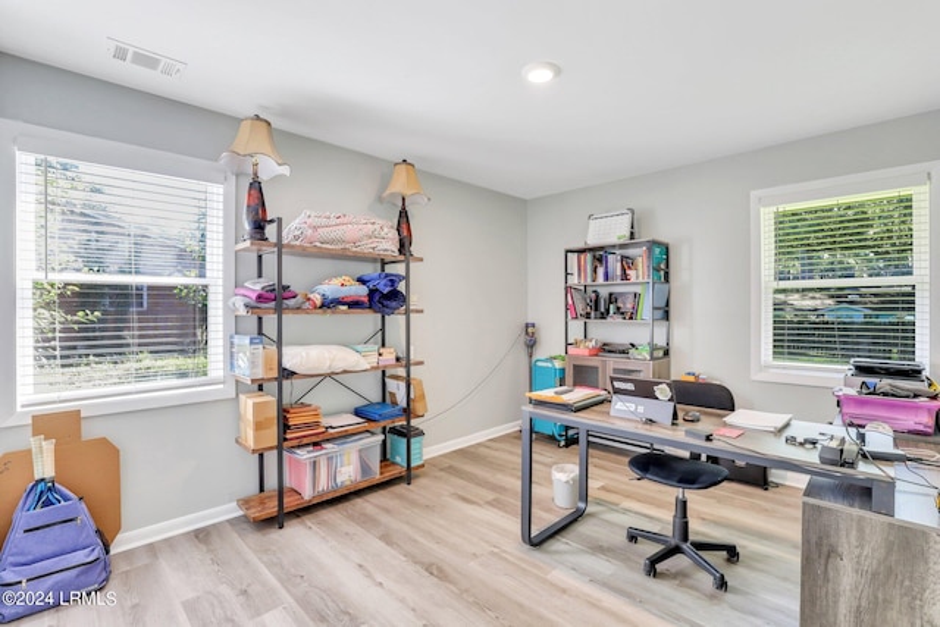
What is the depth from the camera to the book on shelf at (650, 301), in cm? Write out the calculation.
Opposite edges: (648, 282), (648, 320)
Real size parallel to the image plane: about 33.1 cm
Apparent size = 320 - 282 = 38 px
Focal length: about 440 px
Distance from the camera = focal length * real size / apparent size = 440 * 33.1 / 38 = 383.3 cm
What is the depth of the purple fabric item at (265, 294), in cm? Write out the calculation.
Opposite edges: (234, 294), (297, 294)
Real size parallel to the image plane: about 38.4 cm
Apparent size = 297 - 234 = 63 px
Distance from the camera = focal length * real size / apparent size = 440 * 38.4 / 63 = 268.2 cm
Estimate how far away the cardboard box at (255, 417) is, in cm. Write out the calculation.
Opposite edges: (257, 391), (258, 449)
Real size parallel to the image plane: about 35.6 cm
Apparent size = sqrt((258 - 257)^2 + (449 - 391)^2) = 58 px
Distance from the camera = focal length * real size / apparent size = 440 * 35.6 / 58 = 270.1 cm
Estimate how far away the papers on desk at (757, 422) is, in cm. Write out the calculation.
Opposite edges: (723, 418), (788, 424)
Real size parallel to the image plane: about 29.9 cm
Apparent size = sqrt((788 - 723)^2 + (424 - 418)^2) = 65 px
Distance from the camera = focal length * real size / apparent size = 440 * 29.9 / 65 = 202.4 cm
